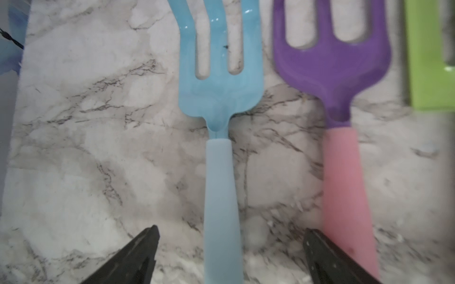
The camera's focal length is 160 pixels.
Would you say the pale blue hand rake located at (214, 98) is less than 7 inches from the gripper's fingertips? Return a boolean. true
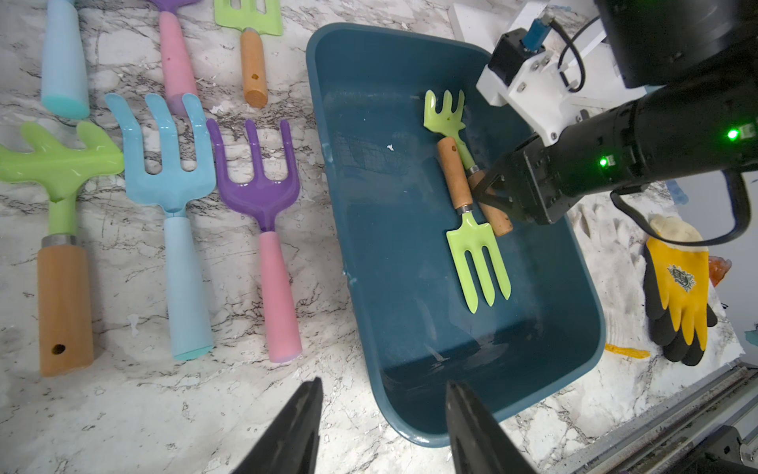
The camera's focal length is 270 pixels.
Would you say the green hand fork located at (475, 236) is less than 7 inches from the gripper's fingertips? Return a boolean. false
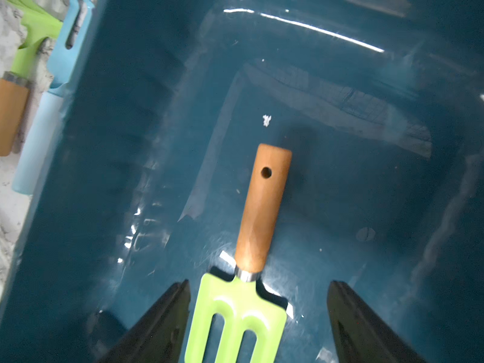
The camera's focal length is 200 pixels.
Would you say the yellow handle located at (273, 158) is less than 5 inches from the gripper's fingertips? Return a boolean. true
